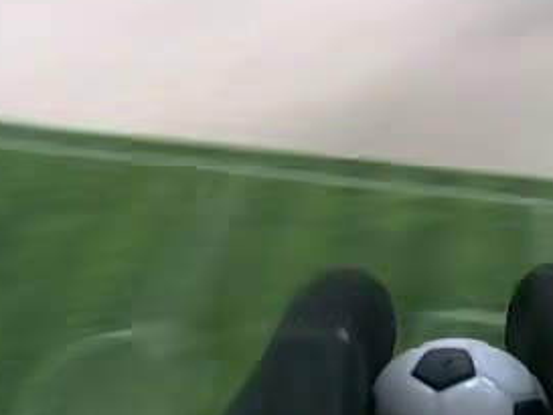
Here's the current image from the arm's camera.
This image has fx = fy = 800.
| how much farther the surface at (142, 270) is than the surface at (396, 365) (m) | 0.164 |
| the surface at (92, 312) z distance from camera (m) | 0.236 |
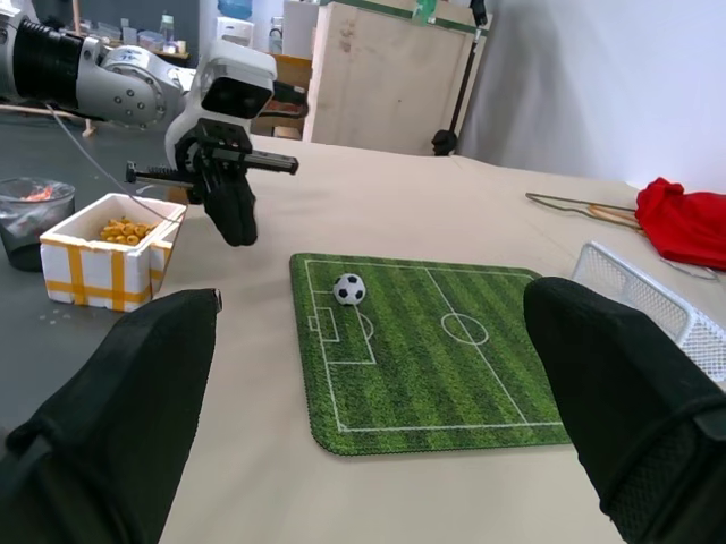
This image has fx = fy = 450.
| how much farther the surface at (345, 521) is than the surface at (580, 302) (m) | 0.095 |
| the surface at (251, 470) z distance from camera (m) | 0.191 |
